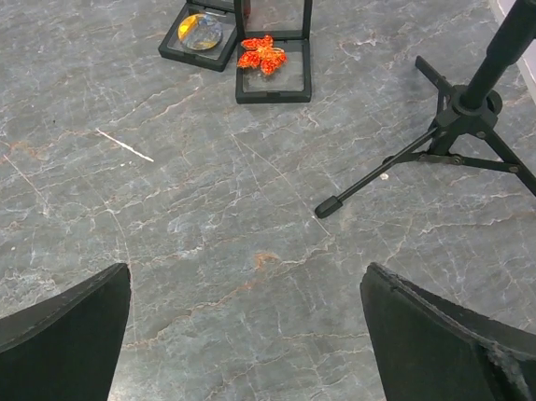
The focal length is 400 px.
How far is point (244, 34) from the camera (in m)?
0.389
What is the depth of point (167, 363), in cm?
29.4
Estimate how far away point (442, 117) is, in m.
0.278
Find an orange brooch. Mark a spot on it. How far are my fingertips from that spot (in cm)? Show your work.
Where the fingertips would meet: pixel (244, 270), depth ≈ 15.0 cm
Orange brooch: pixel (263, 56), depth ≈ 37.5 cm
Ahead = object depth - fingertip depth = 37.5 - 15.0 = 22.5 cm
Right of the fingertips ≈ 1.5 cm
Down from the fingertips ≈ -17.4 cm
Distance = sqrt(ahead^2 + right^2 + down^2) = sqrt(22.5^2 + 1.5^2 + (-17.4)^2) = 28.5 cm
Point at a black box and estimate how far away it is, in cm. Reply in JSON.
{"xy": [285, 28], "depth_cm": 40.8}
